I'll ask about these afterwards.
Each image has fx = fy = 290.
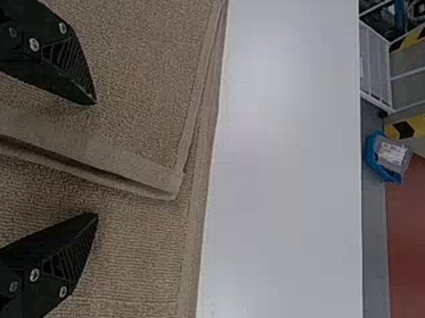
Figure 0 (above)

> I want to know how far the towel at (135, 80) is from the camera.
0.212m
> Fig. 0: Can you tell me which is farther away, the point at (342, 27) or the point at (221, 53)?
the point at (342, 27)
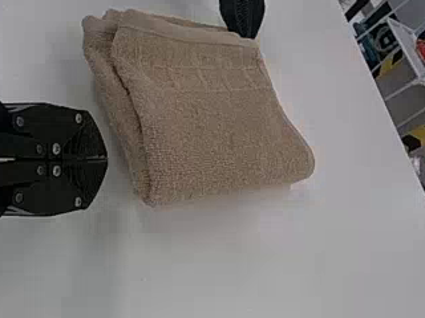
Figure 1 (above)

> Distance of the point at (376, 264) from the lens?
0.313m
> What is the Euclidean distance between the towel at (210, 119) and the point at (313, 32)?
0.374m
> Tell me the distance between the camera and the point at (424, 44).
1.793m
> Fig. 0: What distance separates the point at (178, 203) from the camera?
0.216m
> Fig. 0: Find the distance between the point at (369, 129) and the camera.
1.886m
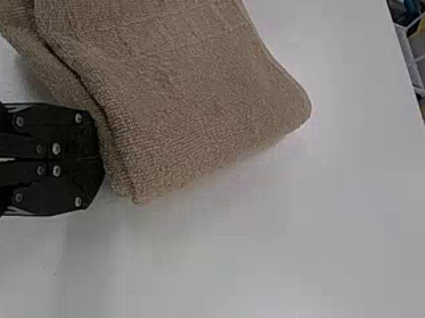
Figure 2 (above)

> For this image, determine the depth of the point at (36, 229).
0.173m
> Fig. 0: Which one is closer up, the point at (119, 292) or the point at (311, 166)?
the point at (119, 292)
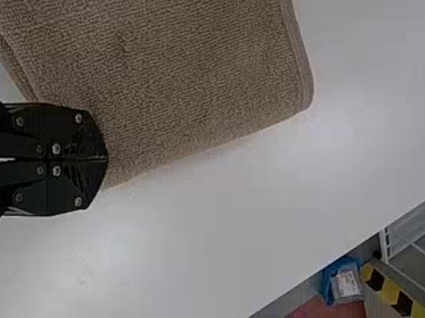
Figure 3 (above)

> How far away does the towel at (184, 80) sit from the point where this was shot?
0.211m
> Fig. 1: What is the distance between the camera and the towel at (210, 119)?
0.252m
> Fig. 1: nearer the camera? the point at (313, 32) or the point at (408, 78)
the point at (313, 32)
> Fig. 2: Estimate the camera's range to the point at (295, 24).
0.352m
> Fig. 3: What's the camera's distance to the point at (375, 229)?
0.415m
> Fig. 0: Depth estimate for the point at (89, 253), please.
0.178m
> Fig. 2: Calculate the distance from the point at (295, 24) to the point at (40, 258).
0.354m
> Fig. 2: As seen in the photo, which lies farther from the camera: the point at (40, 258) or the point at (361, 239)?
the point at (361, 239)
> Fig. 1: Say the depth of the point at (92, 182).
0.178m
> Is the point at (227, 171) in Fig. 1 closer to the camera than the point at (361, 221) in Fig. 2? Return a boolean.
true
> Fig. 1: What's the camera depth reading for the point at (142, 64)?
0.242m
